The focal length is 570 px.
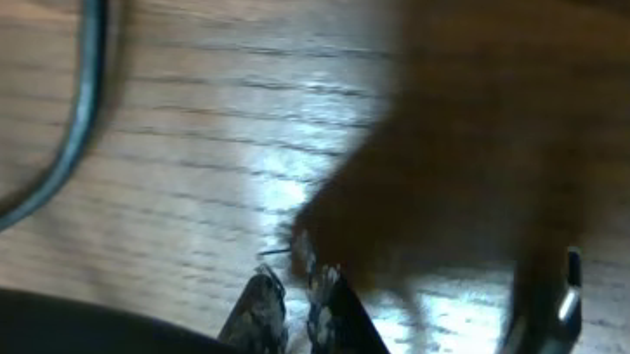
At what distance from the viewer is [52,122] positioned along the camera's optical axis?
0.108m

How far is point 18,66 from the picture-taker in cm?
10.5

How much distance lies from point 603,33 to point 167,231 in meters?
0.081

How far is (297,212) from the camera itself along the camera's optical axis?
0.323 feet

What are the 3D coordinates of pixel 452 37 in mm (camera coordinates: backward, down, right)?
(-78, -19, 19)

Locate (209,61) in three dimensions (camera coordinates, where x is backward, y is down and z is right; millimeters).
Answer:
(-91, -19, -18)

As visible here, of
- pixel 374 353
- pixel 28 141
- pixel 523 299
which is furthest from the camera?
pixel 28 141

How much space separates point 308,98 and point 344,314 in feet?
0.108

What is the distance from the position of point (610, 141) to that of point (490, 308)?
1.30 inches

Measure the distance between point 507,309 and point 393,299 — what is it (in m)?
0.018

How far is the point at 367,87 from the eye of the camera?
3.34 inches

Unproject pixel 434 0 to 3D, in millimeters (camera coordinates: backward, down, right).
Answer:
(-76, -24, 16)

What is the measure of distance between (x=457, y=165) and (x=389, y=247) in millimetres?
19

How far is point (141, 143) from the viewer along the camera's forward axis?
103mm

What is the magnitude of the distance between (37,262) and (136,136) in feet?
0.157

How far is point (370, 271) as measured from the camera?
9.9 centimetres

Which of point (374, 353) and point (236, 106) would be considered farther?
point (236, 106)

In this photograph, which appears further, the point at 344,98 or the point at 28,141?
the point at 28,141

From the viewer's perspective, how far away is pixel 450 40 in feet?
0.256

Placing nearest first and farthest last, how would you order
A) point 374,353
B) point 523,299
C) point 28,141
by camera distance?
point 374,353 → point 523,299 → point 28,141

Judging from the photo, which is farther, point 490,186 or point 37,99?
point 37,99

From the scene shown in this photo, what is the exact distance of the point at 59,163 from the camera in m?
0.111

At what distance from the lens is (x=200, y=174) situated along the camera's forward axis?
0.334ft
